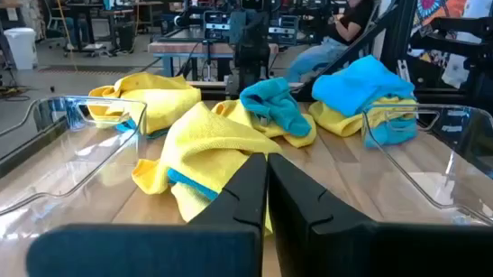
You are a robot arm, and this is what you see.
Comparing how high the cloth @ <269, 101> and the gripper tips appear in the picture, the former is higher.
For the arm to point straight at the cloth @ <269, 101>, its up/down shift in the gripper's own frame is 9.8 cm down.
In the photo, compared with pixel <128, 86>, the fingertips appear lower.
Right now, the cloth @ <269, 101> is 42.6 cm from the gripper tips.
